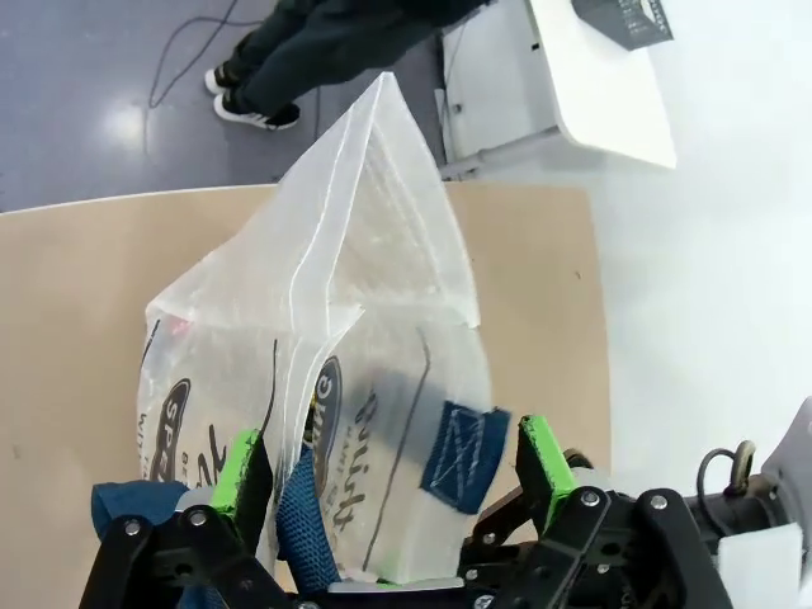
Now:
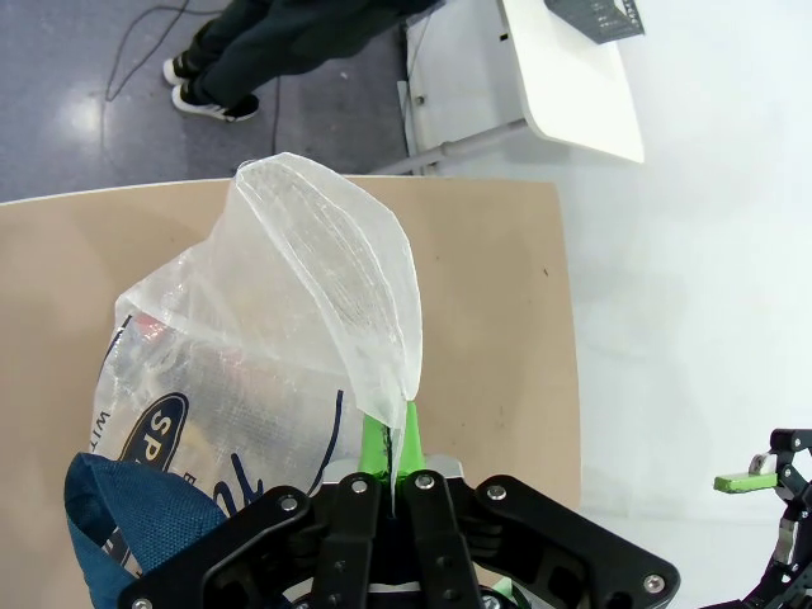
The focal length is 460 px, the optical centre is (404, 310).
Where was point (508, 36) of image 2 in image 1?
[539, 45]
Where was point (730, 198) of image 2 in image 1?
[759, 202]
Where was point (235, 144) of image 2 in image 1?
[276, 152]
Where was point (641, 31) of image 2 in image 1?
[670, 37]
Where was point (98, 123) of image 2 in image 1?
[141, 130]
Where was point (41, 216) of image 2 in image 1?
[104, 214]
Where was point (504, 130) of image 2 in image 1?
[538, 137]
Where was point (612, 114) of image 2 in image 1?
[643, 121]
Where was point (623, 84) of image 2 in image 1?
[654, 90]
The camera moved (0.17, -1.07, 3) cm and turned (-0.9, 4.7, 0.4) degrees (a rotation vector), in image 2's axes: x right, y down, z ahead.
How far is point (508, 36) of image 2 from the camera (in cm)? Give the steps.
In image 1: (539, 45)
Lens distortion: too large to triangulate
Estimated depth ~ 71.5 cm
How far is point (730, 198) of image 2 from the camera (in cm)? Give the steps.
In image 1: (759, 202)
Lens distortion: too large to triangulate
Estimated depth ~ 88.3 cm
